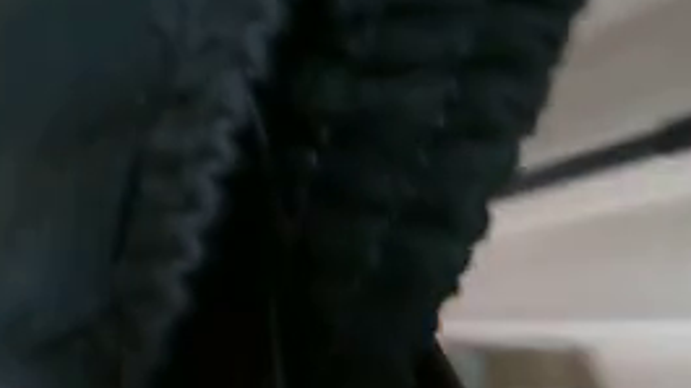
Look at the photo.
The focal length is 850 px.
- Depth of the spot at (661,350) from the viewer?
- 105.8 centimeters.
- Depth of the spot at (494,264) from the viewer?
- 123.0 centimeters.
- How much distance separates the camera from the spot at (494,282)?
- 122.8 centimeters.
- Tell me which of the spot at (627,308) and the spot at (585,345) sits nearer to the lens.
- The spot at (627,308).
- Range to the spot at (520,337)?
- 127.3 centimeters.
